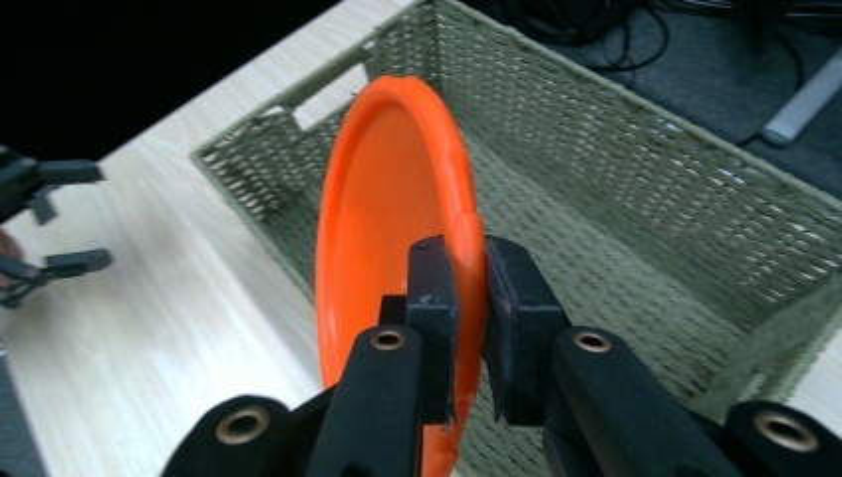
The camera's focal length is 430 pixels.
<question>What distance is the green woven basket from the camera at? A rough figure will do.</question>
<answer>34 cm</answer>
